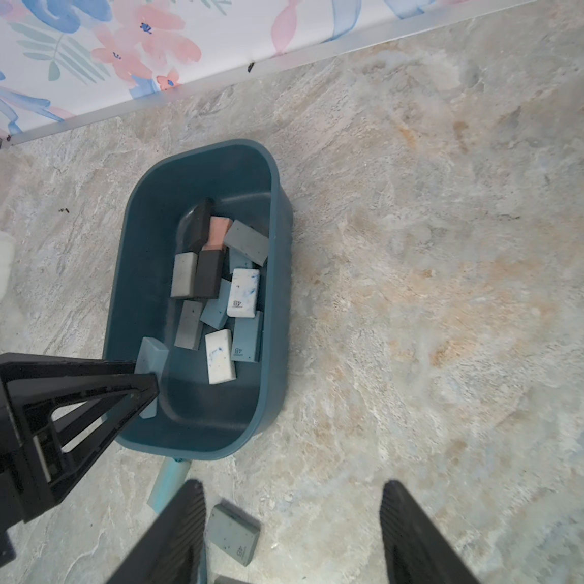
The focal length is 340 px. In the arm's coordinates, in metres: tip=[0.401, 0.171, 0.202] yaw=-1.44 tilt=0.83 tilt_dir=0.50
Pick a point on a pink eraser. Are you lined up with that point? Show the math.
Pink eraser: pixel (220, 223)
Going straight down, the gripper lands at: (388, 448)
Gap right in the picture ≈ -0.150 m
Gap up in the picture ≈ 0.197 m
Picture right, in the arm's axes = (cos(yaw), sin(yaw)) = (cos(-1.44), sin(-1.44)) = (0.130, -0.991)
Picture up, in the arm's axes = (-sin(yaw), cos(yaw)) = (0.991, 0.130)
Move = gap right × picture right + gap up × picture up = -0.150 × (0.130, -0.991) + 0.197 × (0.991, 0.130) = (0.176, 0.174) m
Target = tip + move = (0.401, 0.171) + (0.176, 0.174) = (0.577, 0.345) m
Length of the move = √(0.176² + 0.174²) = 0.247 m
Lined up (within 0.02 m)? 0.247 ≥ 0.02, so no
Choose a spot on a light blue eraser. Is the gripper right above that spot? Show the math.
Light blue eraser: pixel (213, 314)
Going straight down, the gripper lands at: (388, 448)
Gap right in the picture ≈ -0.153 m
Gap up in the picture ≈ 0.109 m
Picture right, in the arm's axes = (cos(yaw), sin(yaw)) = (cos(-1.44), sin(-1.44)) = (0.130, -0.991)
Picture up, in the arm's axes = (-sin(yaw), cos(yaw)) = (0.991, 0.130)
Move = gap right × picture right + gap up × picture up = -0.153 × (0.130, -0.991) + 0.109 × (0.991, 0.130) = (0.088, 0.166) m
Target = tip + move = (0.401, 0.171) + (0.088, 0.166) = (0.489, 0.337) m
Length of the move = √(0.088² + 0.166²) = 0.188 m
Lined up (within 0.02 m)? 0.188 ≥ 0.02, so no
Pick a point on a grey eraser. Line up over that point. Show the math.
Grey eraser: pixel (231, 532)
Going straight down, the gripper lands at: (388, 448)
Gap right in the picture ≈ -0.129 m
Gap up in the picture ≈ -0.064 m
Picture right, in the arm's axes = (cos(yaw), sin(yaw)) = (cos(-1.44), sin(-1.44)) = (0.130, -0.991)
Picture up, in the arm's axes = (-sin(yaw), cos(yaw)) = (0.991, 0.130)
Move = gap right × picture right + gap up × picture up = -0.129 × (0.130, -0.991) + (-0.064) × (0.991, 0.130) = (-0.080, 0.120) m
Target = tip + move = (0.401, 0.171) + (-0.080, 0.120) = (0.321, 0.291) m
Length of the move = √((-0.080)² + 0.120²) = 0.144 m
Lined up already (within 0.02 m)? 0.144 ≥ 0.02, so no
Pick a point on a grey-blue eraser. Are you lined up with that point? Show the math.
Grey-blue eraser: pixel (247, 329)
Going straight down, the gripper lands at: (388, 448)
Gap right in the picture ≈ -0.116 m
Gap up in the picture ≈ 0.093 m
Picture right, in the arm's axes = (cos(yaw), sin(yaw)) = (cos(-1.44), sin(-1.44)) = (0.130, -0.991)
Picture up, in the arm's axes = (-sin(yaw), cos(yaw)) = (0.991, 0.130)
Move = gap right × picture right + gap up × picture up = -0.116 × (0.130, -0.991) + 0.093 × (0.991, 0.130) = (0.077, 0.127) m
Target = tip + move = (0.401, 0.171) + (0.077, 0.127) = (0.478, 0.298) m
Length of the move = √(0.077² + 0.127²) = 0.149 m
Lined up (within 0.02 m)? 0.149 ≥ 0.02, so no
